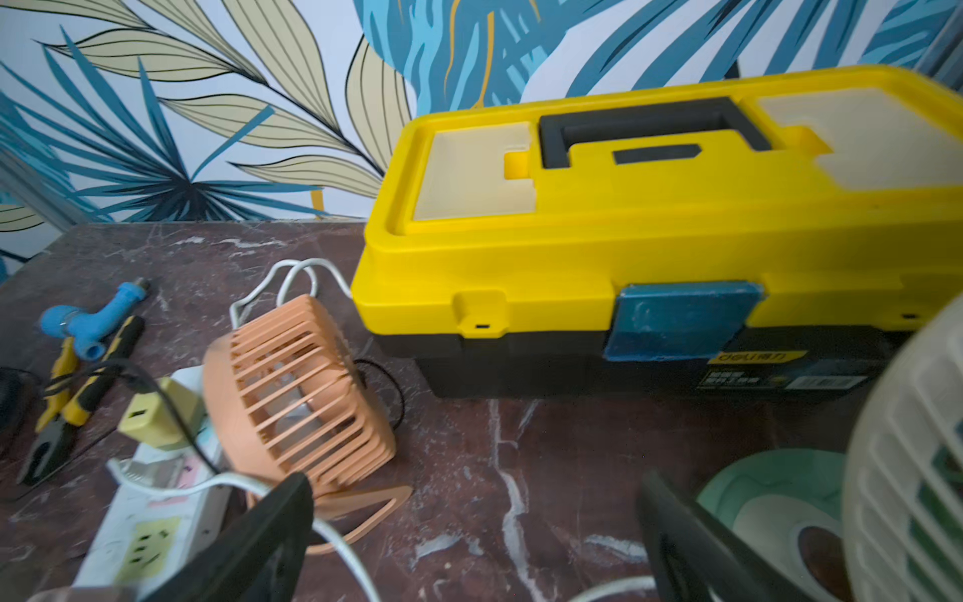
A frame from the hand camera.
If the gripper were to line up with the power strip, would it shift left or right? left
tcp to the power strip along the approach axis, how far approximately 8.6 centimeters
Would you say the end effector should go up or down, in its camera view, to point directly at the power strip? down
